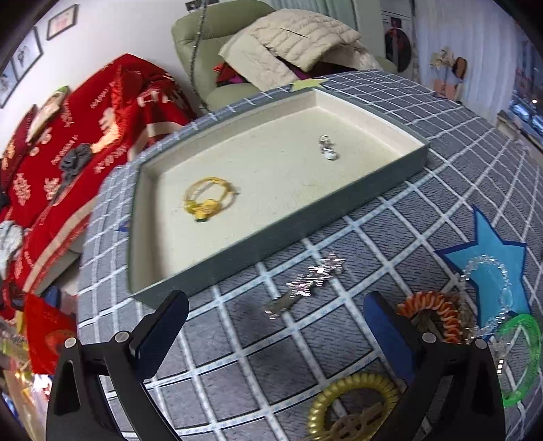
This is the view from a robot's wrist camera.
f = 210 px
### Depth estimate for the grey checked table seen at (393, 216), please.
Around 15 cm.

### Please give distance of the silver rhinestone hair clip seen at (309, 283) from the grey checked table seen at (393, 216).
Roughly 9 cm.

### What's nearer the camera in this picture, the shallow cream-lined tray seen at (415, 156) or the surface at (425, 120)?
Should be the shallow cream-lined tray seen at (415, 156).

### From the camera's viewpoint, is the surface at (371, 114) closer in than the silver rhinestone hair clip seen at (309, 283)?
no

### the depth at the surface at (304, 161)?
It's roughly 22 cm from the lens.

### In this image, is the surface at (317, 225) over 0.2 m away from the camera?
no

